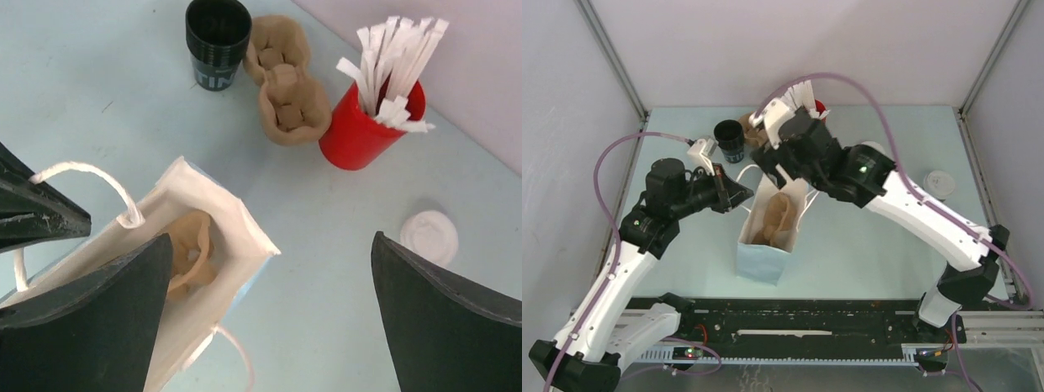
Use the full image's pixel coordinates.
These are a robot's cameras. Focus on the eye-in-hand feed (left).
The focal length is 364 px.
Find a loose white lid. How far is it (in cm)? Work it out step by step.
Pixel: (429, 238)
Opposite edges: (406, 219), (457, 250)
Size in the image = √((457 − 406)² + (250 − 219)²) = 60 px
Physical size ≈ 9.8 cm
Distance from the camera = focal length × physical size / size in the image = 364 × 9.8 / 60 = 59.5 cm
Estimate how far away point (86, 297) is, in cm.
8.5
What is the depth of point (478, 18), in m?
0.52
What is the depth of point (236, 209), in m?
0.29
